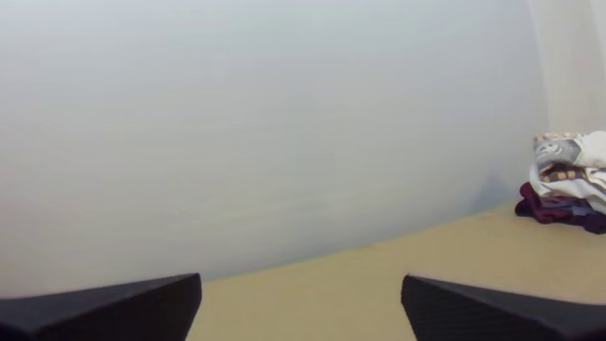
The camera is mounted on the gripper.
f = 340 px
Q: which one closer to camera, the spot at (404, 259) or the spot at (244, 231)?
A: The spot at (404, 259)
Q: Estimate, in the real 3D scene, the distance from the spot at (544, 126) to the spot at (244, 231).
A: 1076 millimetres
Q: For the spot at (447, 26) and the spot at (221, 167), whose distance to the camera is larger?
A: The spot at (447, 26)
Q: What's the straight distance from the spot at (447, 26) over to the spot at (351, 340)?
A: 777 millimetres
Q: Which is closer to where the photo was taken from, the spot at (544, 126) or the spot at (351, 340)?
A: The spot at (351, 340)
